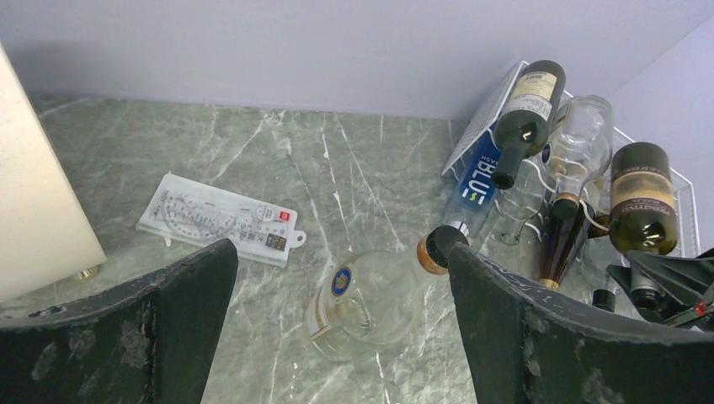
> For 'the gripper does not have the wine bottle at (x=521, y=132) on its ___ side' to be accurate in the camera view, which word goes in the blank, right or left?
Left
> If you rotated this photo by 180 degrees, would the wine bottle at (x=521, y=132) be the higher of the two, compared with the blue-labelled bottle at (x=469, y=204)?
No
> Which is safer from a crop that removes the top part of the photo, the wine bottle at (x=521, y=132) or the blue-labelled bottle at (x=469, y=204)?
The blue-labelled bottle
